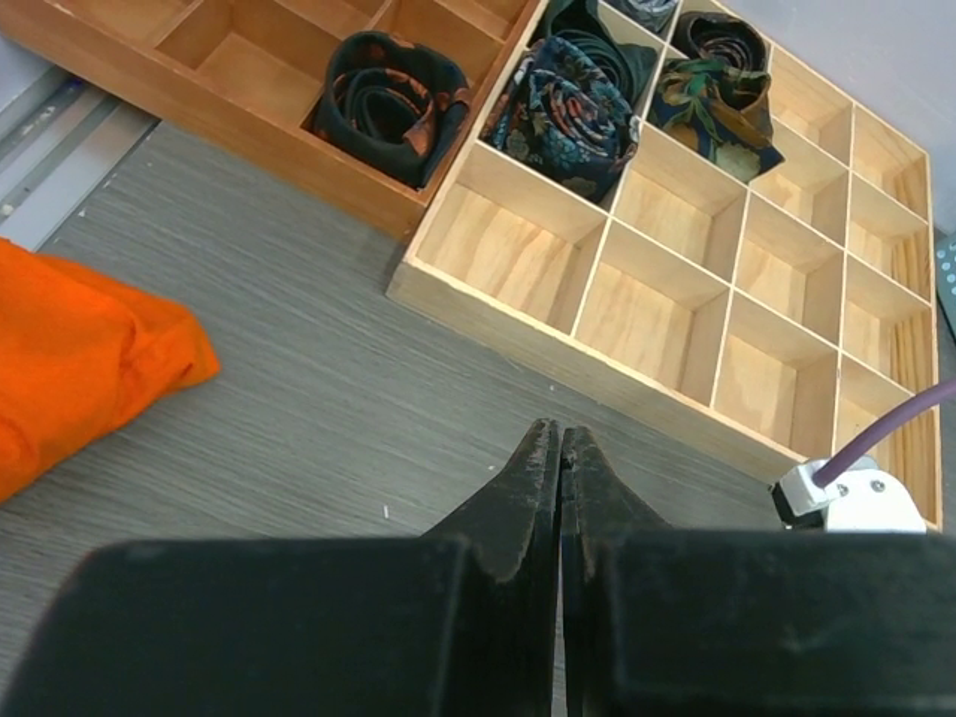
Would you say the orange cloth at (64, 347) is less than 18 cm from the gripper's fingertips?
No.
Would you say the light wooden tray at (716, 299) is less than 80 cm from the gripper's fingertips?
Yes.
